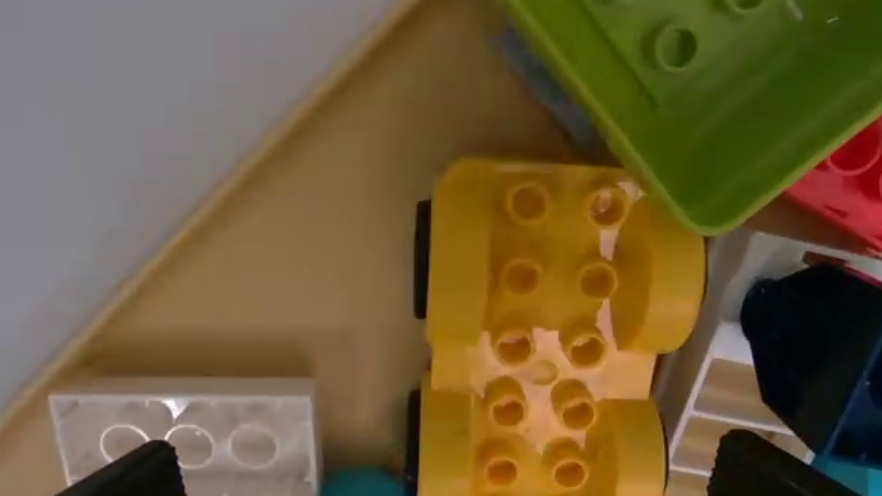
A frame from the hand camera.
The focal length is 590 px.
Q: Is the white block located at (244, 437) on the left or right of the gripper as seen in the photo?
A: left
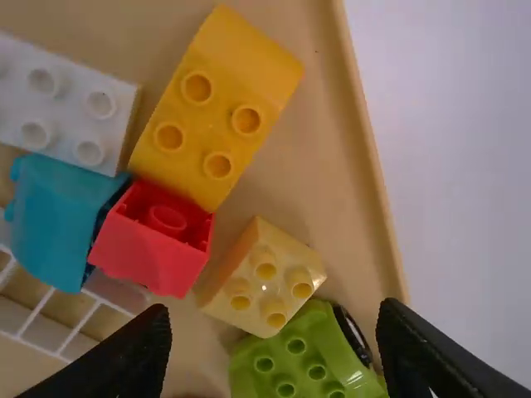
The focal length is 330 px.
Q: Is the yellow block located at (235, 80) on the left or right of the gripper as seen in the photo?
A: left
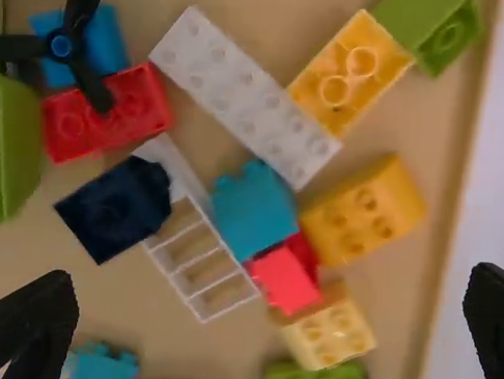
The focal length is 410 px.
Q: Is the yellow block located at (362, 60) on the left or right of the gripper as seen in the photo?
A: right
